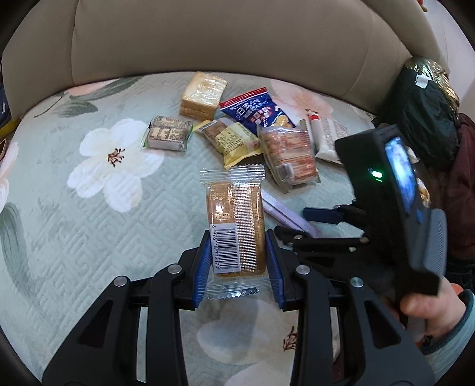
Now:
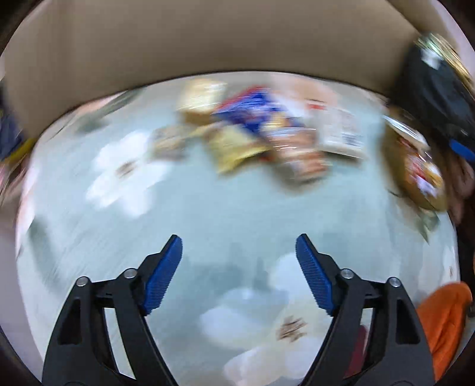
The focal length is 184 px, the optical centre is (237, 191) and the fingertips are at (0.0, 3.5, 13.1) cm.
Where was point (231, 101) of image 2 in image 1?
[233, 99]
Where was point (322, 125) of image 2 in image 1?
[318, 133]
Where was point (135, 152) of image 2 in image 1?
[127, 140]
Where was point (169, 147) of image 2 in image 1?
[166, 137]
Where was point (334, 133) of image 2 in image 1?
[329, 142]
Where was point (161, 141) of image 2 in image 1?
[157, 131]
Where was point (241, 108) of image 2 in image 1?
[243, 107]
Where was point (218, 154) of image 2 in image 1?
[218, 151]
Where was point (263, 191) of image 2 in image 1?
[263, 193]
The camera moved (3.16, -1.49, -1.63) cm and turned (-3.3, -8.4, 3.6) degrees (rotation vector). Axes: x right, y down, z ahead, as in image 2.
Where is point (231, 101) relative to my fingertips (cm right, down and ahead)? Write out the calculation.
Match in image 1: (233, 99)
Lens distortion: small
With the camera's turn undone = (233, 99) rotated by (3.3, 8.4, -3.6) degrees = (254, 84)
Parallax in x = 254 - 231 = 23 px
Pixels from centre = 254 - 237 = 17 px
Depth = (focal length * move right - pixels from centre * move ahead) / parallax = (184 * 3.16 - 17 * (-1.63)) / 23 = (581.44 - (-27.71)) / 23 = 609.15 / 23 = 26.5 cm
Right of the camera ~ -1.0 cm
Down from the camera ~ -14.3 cm
From the fingertips = (right, down, depth) - fingertips = (-1.0, -14.3, 26.5) - (0.0, 3.5, 13.1) = (-1.0, -17.8, 13.4) cm
Would the fingertips close on that exact spot? no
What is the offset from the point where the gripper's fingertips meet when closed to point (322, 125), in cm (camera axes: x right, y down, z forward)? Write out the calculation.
Match in image 1: (318, 133)
Lens distortion: significant, but it mostly cancels in the depth
With the camera's turn undone = (318, 133) rotated by (3.3, 8.4, -3.6) degrees = (350, 109)
Parallax in x = 350 - 322 = 28 px
Pixels from centre = 350 - 237 = 113 px
Depth = (focal length * move right - pixels from centre * move ahead) / parallax = (184 * 3.16 - 113 * (-1.63)) / 28 = (581.44 - (-184.19)) / 28 = 765.63 / 28 = 27.3 cm
Right of the camera ~ 14.4 cm
Down from the camera ~ -11.2 cm
From the fingertips = (right, down, depth) - fingertips = (14.4, -11.2, 27.3) - (0.0, 3.5, 13.1) = (14.4, -14.7, 14.2) cm
Would the fingertips close on that exact spot? no
